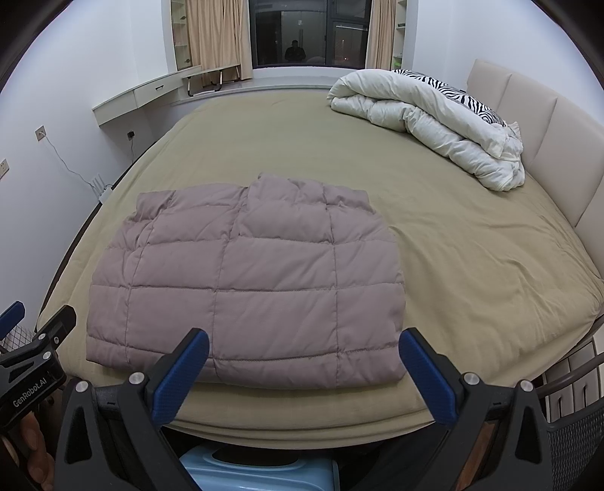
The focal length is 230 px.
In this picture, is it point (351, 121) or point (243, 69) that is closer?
point (351, 121)

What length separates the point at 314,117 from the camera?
90.7cm

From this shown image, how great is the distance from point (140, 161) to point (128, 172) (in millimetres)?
85

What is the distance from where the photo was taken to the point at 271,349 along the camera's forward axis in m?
0.233

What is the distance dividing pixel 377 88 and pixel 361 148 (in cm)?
42.5

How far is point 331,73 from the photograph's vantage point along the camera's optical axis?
231.4 cm

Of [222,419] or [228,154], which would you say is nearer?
[222,419]

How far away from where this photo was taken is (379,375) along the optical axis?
237mm

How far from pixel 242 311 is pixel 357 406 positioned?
17.5 cm

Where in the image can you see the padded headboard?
(535, 125)

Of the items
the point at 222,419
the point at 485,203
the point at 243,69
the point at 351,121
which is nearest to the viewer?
the point at 222,419

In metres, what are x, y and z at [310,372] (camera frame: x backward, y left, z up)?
(-0.232, -0.009, -0.120)

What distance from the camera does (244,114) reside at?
0.960 m

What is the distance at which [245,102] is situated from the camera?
115.3 centimetres

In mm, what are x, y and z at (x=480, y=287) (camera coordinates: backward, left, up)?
(-339, -331, -48)

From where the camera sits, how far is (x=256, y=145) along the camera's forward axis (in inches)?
27.39

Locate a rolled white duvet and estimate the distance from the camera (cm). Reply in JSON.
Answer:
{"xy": [426, 121], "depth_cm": 69.2}

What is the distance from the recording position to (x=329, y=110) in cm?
99.7

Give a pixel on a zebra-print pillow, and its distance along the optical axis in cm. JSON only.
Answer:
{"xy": [464, 94], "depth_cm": 61.1}

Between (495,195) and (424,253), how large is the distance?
0.519 metres
